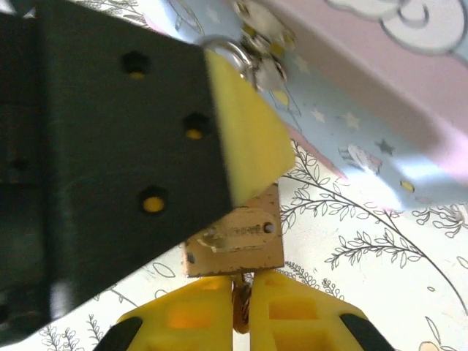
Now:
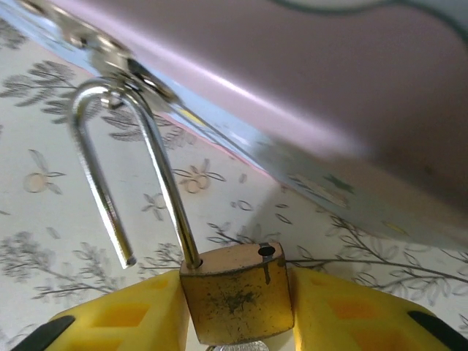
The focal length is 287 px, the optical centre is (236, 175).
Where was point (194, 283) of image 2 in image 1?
moved
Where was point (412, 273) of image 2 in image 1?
[334, 198]
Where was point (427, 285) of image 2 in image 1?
[342, 207]
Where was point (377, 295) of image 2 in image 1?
on the gripper
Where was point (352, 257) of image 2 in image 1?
[298, 177]
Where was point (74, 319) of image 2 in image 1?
on the gripper
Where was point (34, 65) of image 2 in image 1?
out of view
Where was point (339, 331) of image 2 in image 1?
on the gripper
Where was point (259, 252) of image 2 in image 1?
on the gripper
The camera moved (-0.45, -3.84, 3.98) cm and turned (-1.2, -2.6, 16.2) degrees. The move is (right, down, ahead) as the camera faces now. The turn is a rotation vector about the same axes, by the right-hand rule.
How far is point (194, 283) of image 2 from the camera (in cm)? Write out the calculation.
Match in image 1: it moved, so can't triangulate
Depth ≈ 8.2 cm
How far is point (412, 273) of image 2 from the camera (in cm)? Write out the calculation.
Match in image 1: (334, 198)
Lens distortion: small
Without the rotation = (334, 198) rotated by (1.2, 2.6, -16.2) degrees = (350, 162)
Disparity in y = 162 − 273 = -111 px
Pixels from centre = 162 − 175 = -13 px
Depth = (focal length × move down − pixels from centre × move ahead) ÷ disparity = (287 × (-3.84) − (-13) × 3.98) ÷ (-111) = (-1102.08 − (-51.74)) ÷ (-111) = -1050.34 ÷ (-111) = 9.5 cm
